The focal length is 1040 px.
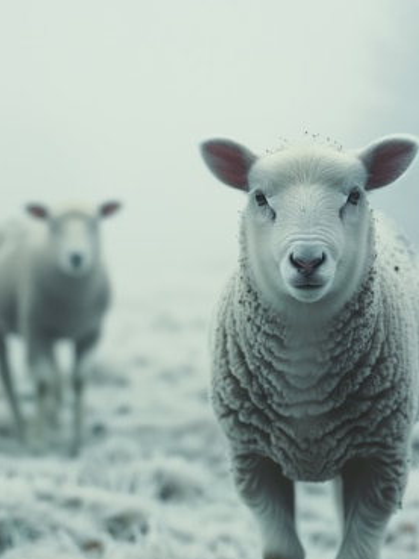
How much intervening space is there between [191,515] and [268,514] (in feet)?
3.27

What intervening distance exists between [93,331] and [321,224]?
287 centimetres

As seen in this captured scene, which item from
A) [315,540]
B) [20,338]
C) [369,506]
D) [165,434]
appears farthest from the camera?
[20,338]

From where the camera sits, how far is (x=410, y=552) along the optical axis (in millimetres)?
2692

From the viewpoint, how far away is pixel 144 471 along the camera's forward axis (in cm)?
316

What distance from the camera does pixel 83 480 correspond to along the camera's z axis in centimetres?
313

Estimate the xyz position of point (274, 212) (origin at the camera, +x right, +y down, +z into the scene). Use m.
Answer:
(0.10, -0.10, 1.59)

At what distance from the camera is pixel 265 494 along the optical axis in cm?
185

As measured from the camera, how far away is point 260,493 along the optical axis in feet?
6.07

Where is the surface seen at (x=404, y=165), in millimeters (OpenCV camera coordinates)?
(310, -180, 1667)

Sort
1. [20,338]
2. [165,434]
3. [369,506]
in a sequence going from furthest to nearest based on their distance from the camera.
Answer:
[20,338] > [165,434] > [369,506]

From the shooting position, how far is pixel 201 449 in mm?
3548

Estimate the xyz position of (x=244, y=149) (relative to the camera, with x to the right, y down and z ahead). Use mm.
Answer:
(56, -208, 1678)

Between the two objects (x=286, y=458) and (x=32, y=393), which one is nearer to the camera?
(x=286, y=458)

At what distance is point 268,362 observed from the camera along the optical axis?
5.58 feet

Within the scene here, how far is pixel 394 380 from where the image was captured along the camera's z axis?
1.73m

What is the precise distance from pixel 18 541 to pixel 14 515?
105 mm

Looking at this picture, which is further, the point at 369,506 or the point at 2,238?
the point at 2,238

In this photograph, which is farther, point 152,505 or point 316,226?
point 152,505

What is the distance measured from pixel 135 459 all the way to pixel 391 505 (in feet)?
6.15

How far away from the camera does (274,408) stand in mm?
1724

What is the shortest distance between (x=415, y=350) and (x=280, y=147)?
0.44 m

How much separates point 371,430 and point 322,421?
0.08m
